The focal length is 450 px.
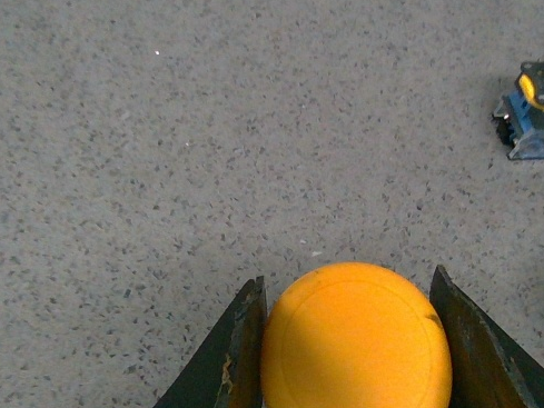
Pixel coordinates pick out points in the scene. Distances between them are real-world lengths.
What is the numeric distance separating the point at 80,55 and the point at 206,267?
142 millimetres

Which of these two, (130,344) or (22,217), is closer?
(130,344)

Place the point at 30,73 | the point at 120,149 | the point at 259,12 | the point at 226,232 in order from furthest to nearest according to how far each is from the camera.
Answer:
the point at 259,12, the point at 30,73, the point at 120,149, the point at 226,232

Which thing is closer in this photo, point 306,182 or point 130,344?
point 130,344

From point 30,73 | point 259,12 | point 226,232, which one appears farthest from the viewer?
point 259,12

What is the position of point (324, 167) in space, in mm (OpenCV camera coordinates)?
(25, -17, 206)

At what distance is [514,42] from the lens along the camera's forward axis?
252 mm

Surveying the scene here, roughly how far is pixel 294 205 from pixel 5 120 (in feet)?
0.472

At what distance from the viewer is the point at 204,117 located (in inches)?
8.66

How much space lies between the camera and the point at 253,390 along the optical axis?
0.282 ft

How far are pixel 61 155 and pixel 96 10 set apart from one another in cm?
10.3

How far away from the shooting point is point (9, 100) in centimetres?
22.3

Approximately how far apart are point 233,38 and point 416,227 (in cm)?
14.6

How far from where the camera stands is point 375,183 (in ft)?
0.662

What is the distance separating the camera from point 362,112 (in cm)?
22.3

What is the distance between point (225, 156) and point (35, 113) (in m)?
0.095

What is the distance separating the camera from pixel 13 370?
161 mm

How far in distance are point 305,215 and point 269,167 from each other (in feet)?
0.096

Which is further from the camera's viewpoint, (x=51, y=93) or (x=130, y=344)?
(x=51, y=93)

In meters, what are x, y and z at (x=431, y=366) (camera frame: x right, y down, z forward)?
(0.029, 0.030, 0.080)

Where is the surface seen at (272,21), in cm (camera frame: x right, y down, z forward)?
(0.0, -10.7, 25.7)

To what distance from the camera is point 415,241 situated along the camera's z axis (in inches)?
7.38

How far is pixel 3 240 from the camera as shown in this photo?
0.609 feet
